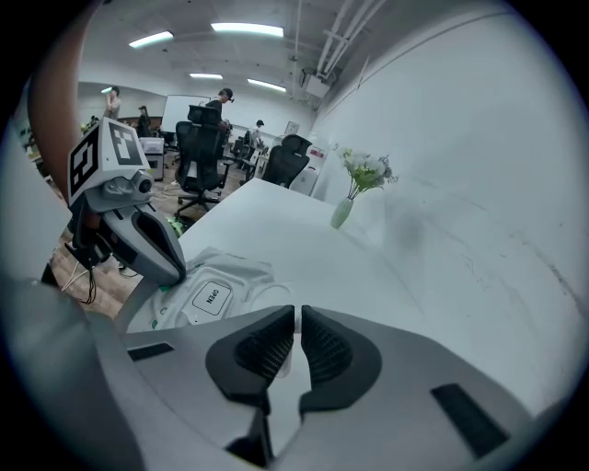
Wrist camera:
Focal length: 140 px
Identify the one closer to the camera: the spot at pixel (x=372, y=157) or the spot at pixel (x=203, y=119). Tell me briefly. I'd say the spot at pixel (x=372, y=157).
Give the depth of the spot at pixel (x=262, y=242) relative to the camera. Tell me briefly. 31.8 centimeters.
how far the spot at pixel (x=223, y=255) from the spot at pixel (x=203, y=119)
Tell me briefly. They're about 164.6 centimeters apart.
I'm trying to figure out if the spot at pixel (x=399, y=145) or the spot at pixel (x=223, y=255) is closer to the camera. Which? Tell me briefly. The spot at pixel (x=223, y=255), I think.
The spot at pixel (x=190, y=192) to the spot at pixel (x=414, y=187), how far? Tell me briefly. About 206.0 centimeters, straight-line.
